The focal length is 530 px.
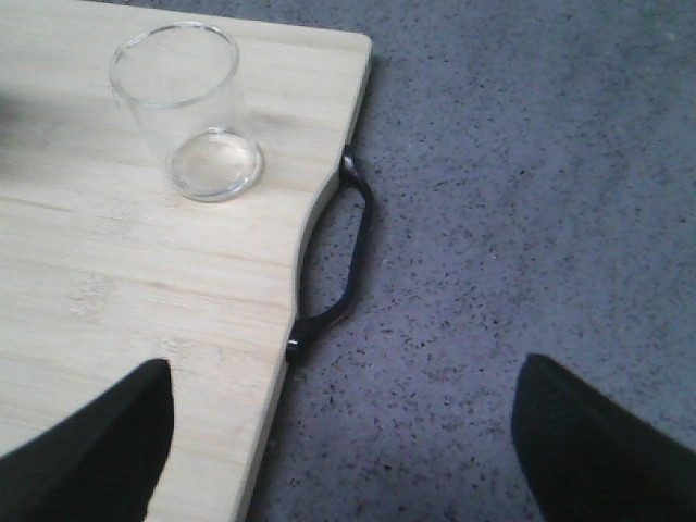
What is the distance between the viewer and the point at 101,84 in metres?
0.29

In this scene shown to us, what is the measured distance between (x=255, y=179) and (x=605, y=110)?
0.20 m

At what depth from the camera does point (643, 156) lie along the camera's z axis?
280mm

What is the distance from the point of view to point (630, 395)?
212 mm

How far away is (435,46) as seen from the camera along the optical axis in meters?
0.33

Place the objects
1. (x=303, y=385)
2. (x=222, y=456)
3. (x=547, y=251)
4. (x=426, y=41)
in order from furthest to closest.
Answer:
(x=426, y=41) > (x=547, y=251) > (x=303, y=385) > (x=222, y=456)

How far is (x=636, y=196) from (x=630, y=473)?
0.22 metres

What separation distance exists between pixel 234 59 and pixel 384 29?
15.4cm

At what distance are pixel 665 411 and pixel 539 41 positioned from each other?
226 millimetres

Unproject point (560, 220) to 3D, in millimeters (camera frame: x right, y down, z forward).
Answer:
(100, -14, 258)

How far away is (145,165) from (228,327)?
9.9cm

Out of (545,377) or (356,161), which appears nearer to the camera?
(545,377)

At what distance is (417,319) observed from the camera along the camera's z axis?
0.23 meters

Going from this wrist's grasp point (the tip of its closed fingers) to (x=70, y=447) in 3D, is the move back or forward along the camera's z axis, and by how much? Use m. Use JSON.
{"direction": "back", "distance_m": 0.038}

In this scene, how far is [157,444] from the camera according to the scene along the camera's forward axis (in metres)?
0.10

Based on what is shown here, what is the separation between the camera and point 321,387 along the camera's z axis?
214 mm

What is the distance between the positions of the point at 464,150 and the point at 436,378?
0.13m

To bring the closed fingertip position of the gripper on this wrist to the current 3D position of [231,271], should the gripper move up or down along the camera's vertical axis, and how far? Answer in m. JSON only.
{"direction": "up", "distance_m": 0.023}

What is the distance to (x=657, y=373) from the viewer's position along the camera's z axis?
217 millimetres

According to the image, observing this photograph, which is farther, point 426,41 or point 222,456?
point 426,41

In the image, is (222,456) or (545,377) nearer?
(545,377)

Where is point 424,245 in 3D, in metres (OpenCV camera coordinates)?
(0.034, -0.002, 0.250)

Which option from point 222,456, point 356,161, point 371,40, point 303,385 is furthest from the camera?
point 371,40

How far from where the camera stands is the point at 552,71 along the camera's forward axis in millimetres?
316

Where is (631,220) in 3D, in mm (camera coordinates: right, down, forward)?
(134, -14, 258)

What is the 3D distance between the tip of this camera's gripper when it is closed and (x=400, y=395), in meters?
0.10

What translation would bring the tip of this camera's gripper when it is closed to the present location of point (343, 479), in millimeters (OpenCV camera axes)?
(-4, 52, 78)
